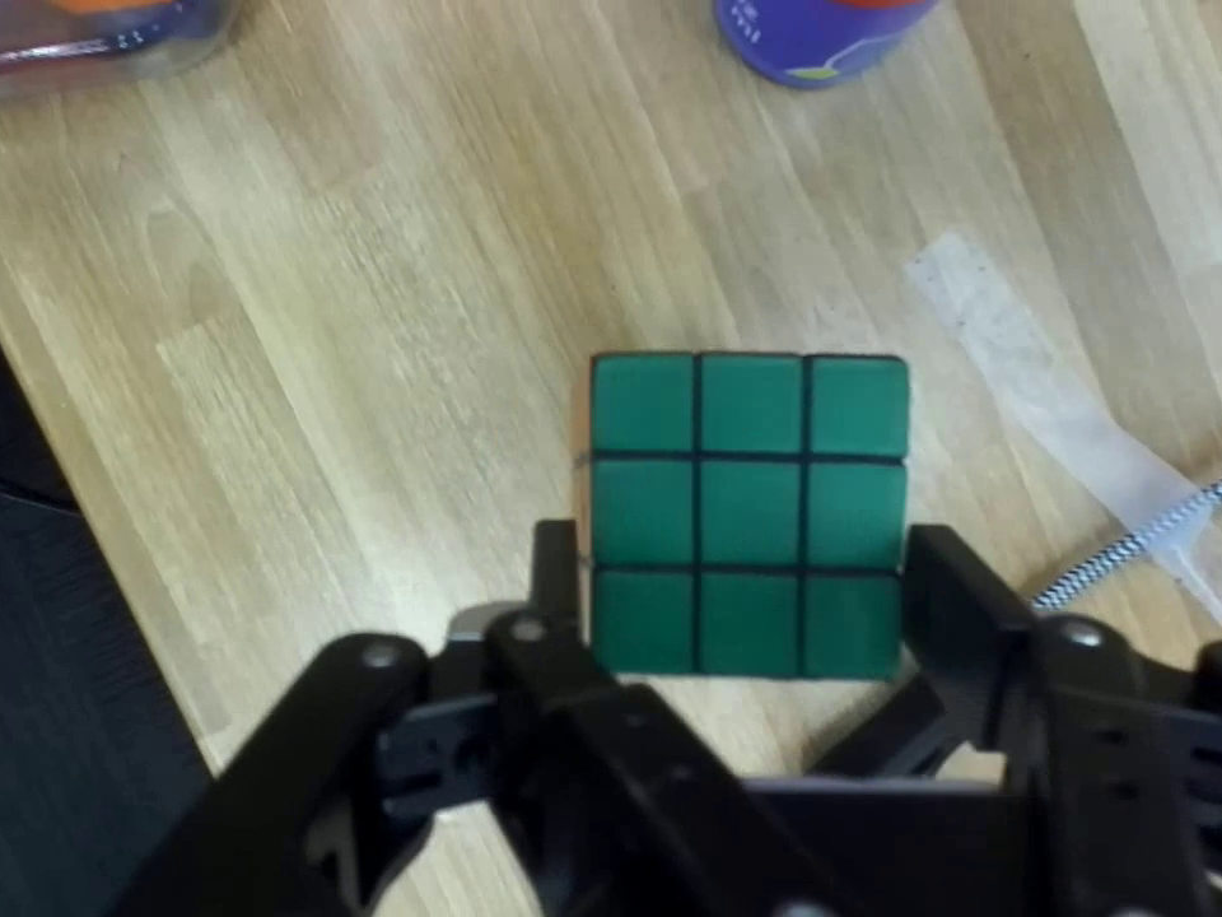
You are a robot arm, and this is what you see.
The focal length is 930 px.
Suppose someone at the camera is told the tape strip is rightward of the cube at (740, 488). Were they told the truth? yes
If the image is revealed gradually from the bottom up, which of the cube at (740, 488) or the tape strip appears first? the cube
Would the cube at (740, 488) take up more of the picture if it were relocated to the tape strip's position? no
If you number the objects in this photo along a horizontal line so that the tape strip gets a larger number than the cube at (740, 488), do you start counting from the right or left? left
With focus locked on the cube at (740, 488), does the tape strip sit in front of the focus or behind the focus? behind the focus
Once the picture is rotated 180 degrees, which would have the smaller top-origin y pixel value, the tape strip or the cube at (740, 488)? the cube
